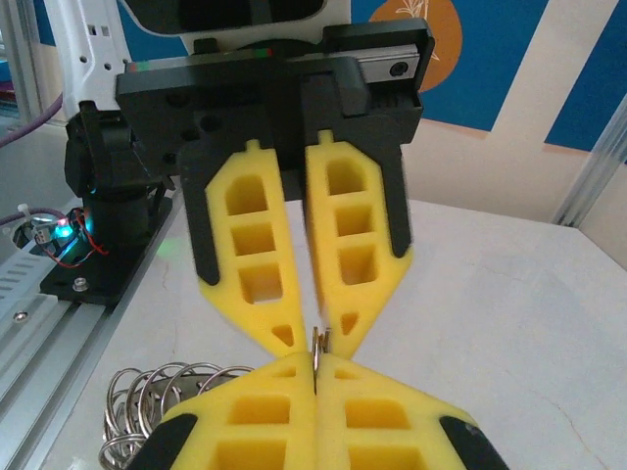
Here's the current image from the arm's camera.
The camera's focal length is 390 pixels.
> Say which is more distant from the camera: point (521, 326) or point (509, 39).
point (509, 39)
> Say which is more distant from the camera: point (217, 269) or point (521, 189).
point (521, 189)
